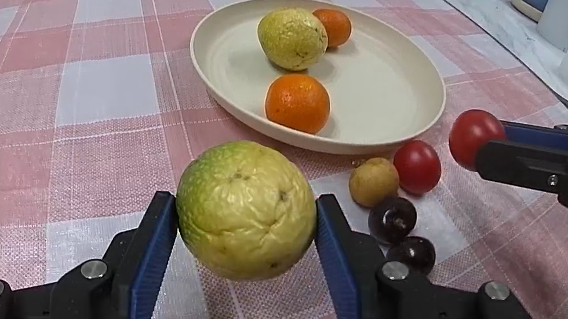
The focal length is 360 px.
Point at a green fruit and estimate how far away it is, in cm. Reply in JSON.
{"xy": [246, 204], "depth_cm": 10.0}
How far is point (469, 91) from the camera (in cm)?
29.2
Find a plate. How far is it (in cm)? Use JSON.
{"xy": [384, 87], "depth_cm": 27.5}
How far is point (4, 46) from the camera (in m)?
0.279
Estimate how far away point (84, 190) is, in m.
0.178
